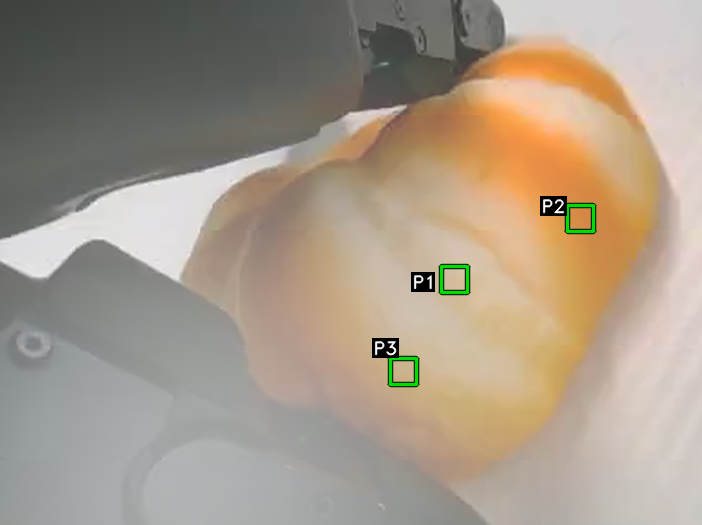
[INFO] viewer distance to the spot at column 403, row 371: 10.6 centimeters.
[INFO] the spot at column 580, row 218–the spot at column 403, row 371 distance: 4.0 centimeters.
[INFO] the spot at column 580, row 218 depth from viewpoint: 11.7 centimeters.
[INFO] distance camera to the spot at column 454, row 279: 11.0 centimeters.
